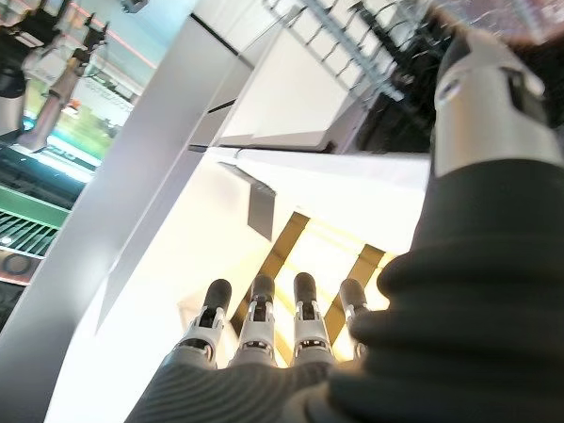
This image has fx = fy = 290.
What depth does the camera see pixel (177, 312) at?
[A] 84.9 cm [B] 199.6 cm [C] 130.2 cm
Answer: [C]
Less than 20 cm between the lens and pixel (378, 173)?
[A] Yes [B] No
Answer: [B]
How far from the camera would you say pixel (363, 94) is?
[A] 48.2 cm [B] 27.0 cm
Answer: [A]
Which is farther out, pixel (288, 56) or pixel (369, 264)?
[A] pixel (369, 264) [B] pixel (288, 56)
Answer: [A]
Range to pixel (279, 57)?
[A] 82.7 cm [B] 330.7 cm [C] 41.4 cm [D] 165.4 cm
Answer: [A]
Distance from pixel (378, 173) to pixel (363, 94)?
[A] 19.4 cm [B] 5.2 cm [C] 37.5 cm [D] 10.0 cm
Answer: [A]
